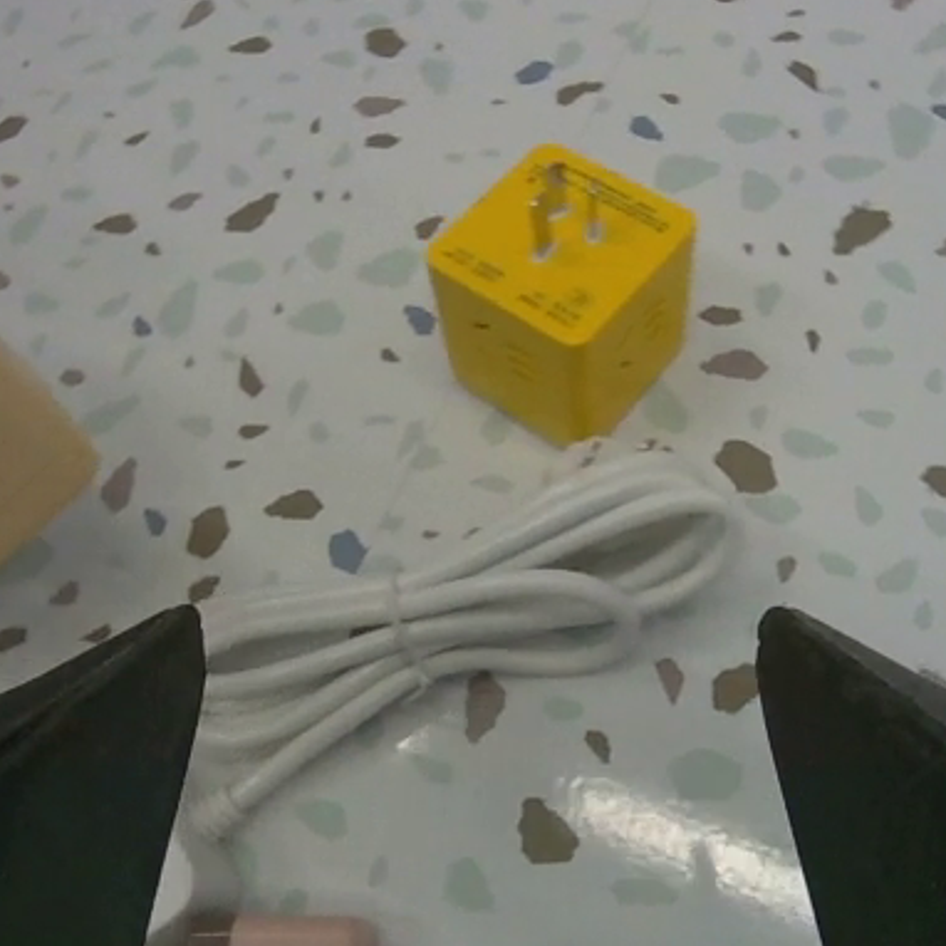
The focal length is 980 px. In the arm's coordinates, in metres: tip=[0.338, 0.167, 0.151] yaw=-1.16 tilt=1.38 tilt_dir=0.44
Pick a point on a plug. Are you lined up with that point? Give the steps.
Plug: pixel (558, 276)
Spot straight below the gripper: (566, 817)
Offset right in the picture ≈ 0.009 m
Offset up in the picture ≈ 0.134 m
Picture right, in the arm's axes = (cos(yaw), sin(yaw)) = (cos(-1.16), sin(-1.16)) = (0.399, -0.917)
Picture up, in the arm's axes = (-sin(yaw), cos(yaw)) = (0.917, 0.399)
Move = offset right × picture right + offset up × picture up = 0.009 × (0.399, -0.917) + 0.134 × (0.917, 0.399) = (0.126, 0.045) m
Target = tip + move = (0.338, 0.167) + (0.126, 0.045) = (0.464, 0.212) m
Length of the move = √(0.126² + 0.045²) = 0.134 m
Lined up (within 0.02 m)? 0.134 ≥ 0.02, so no
